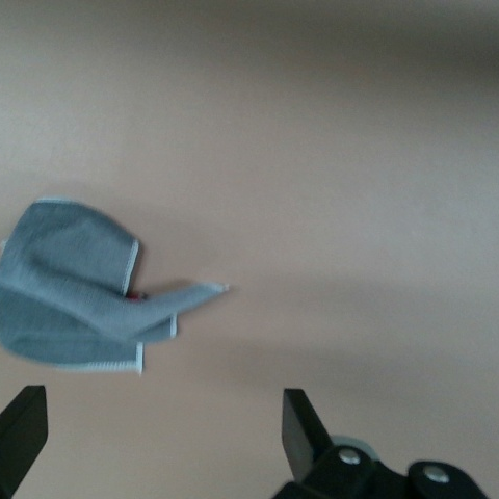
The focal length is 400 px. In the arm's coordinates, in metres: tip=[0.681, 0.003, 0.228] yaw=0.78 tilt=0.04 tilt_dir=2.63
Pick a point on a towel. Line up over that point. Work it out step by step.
Towel: at (74, 301)
Where the gripper would land: (183, 300)
Offset right in the picture ≈ -0.096 m
Offset up in the picture ≈ 0.001 m
Picture right, in the arm's axes = (cos(yaw), sin(yaw)) = (cos(0.78), sin(0.78)) = (0.711, 0.703)
Picture up, in the arm's axes = (-sin(yaw), cos(yaw)) = (-0.703, 0.711)
Move = offset right × picture right + offset up × picture up = -0.096 × (0.711, 0.703) + 0.001 × (-0.703, 0.711) = (-0.069, -0.067) m
New position = tip + move = (0.681, 0.003) + (-0.069, -0.067) = (0.612, -0.064) m
Distance to move = √((-0.069)² + (-0.067)²) = 0.096 m
Lined up already (within 0.02 m)? 0.096 ≥ 0.02, so no
